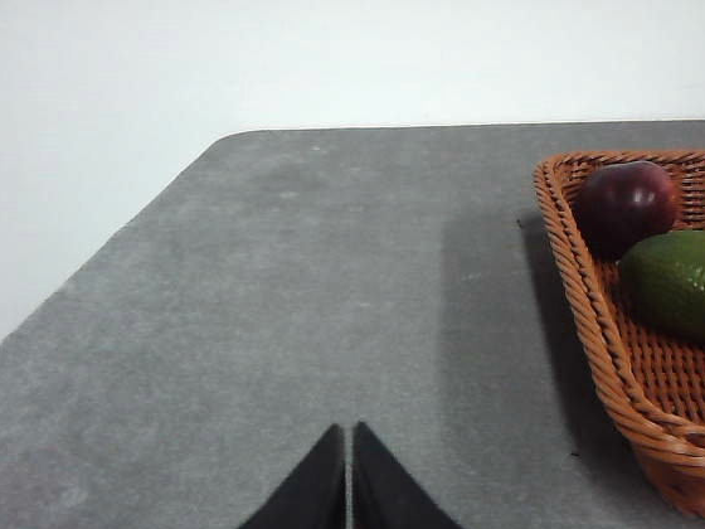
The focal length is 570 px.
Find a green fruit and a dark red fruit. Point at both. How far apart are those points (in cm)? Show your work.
Green fruit: pixel (680, 276), depth ≈ 28.8 cm
Dark red fruit: pixel (623, 207), depth ≈ 35.5 cm
Difference across the image ≈ 4.6 cm
Depth difference = 35.5 - 28.8 = 6.7 cm
Total distance = sqrt(difference across the image^2 + depth difference^2) = sqrt(4.6^2 + 6.7^2) = 8.1 cm
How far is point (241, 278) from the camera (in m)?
0.415
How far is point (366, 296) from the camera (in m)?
0.385
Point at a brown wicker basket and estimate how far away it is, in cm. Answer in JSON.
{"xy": [669, 391], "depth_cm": 27.6}
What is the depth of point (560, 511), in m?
0.236
